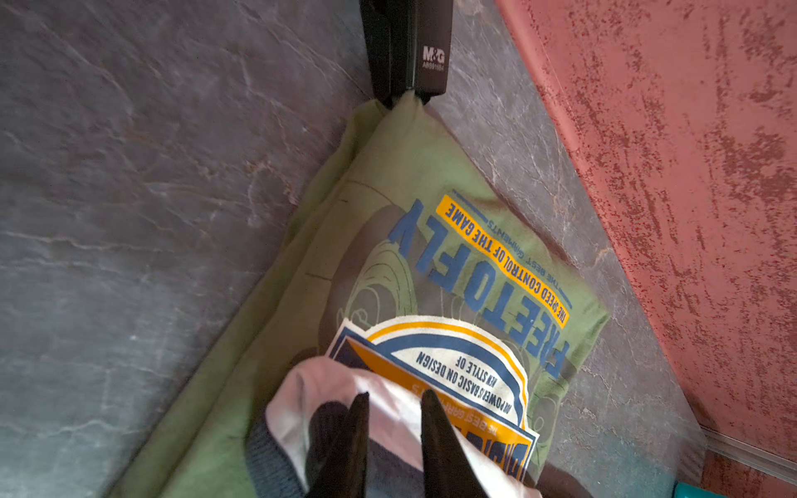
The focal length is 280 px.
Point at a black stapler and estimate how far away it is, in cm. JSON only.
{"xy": [405, 26], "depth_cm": 12.5}
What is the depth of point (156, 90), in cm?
10.3
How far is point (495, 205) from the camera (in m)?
0.172
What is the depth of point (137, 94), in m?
0.101
